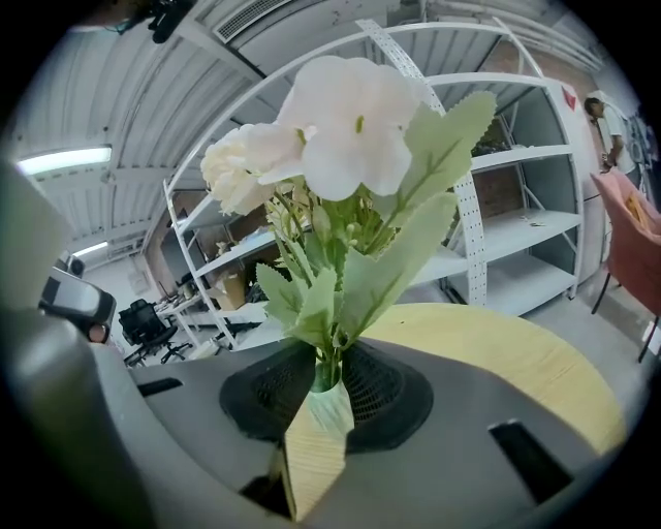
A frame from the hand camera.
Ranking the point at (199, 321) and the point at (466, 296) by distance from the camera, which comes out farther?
point at (199, 321)

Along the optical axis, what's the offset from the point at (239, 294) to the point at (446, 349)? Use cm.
-96.9

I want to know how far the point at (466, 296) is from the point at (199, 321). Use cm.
420.0

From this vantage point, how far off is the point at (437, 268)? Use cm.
64.4

